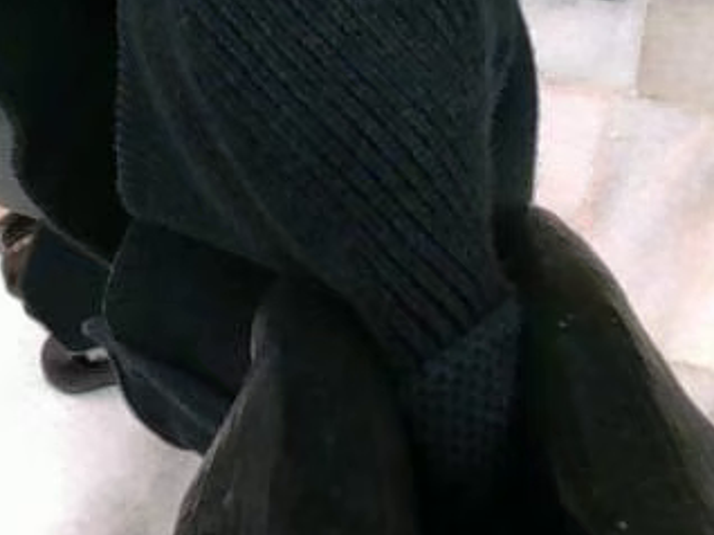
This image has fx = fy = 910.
Operator: Has the spot at x=340, y=153 got more than 36 mm of space between it and the camera? Return a boolean.
Robot: True
Operator: does the camera sit more than 2000 mm from the spot at x=676, y=131
Return a boolean.
Robot: False
Operator: Range to the spot at x=436, y=470? Answer in a sentence.
Robot: In this image, the depth of the spot at x=436, y=470 is roughly 62 mm.
Operator: Give me the range from the camera to the spot at x=290, y=127. Answer in a sentence.
Robot: Relative to the camera, the spot at x=290, y=127 sits at a depth of 62 mm.
Operator: What's the depth of the spot at x=436, y=358 in this frame? Answer in a sentence.
Robot: Measured from the camera, the spot at x=436, y=358 is 63 mm away.
Operator: What's the camera depth reading for the spot at x=447, y=250? Answer in a sentence.
Robot: In camera coordinates, the spot at x=447, y=250 has a depth of 63 mm.
